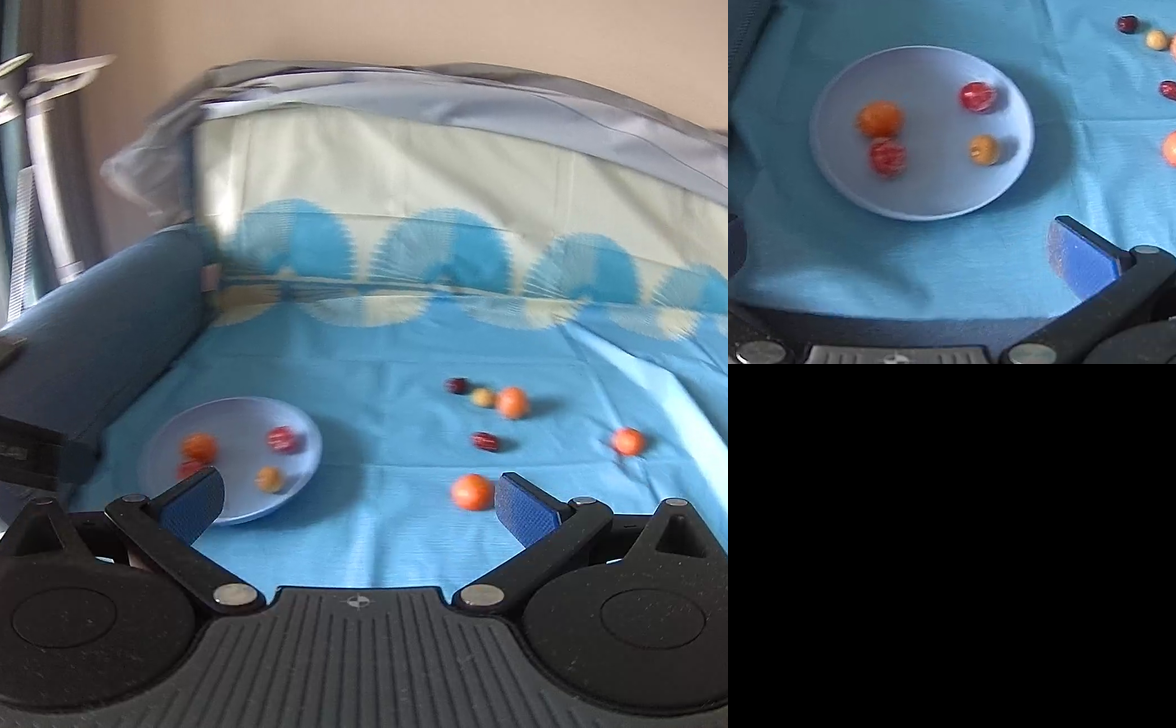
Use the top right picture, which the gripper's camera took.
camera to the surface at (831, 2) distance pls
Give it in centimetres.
~52.9 centimetres.
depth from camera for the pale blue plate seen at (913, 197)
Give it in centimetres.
~38.6 centimetres.
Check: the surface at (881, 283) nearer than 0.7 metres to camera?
Yes.
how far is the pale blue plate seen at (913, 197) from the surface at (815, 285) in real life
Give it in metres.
~0.109 metres.
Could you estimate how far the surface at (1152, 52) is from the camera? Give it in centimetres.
~51.5 centimetres.
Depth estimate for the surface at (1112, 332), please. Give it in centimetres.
~7.6 centimetres.
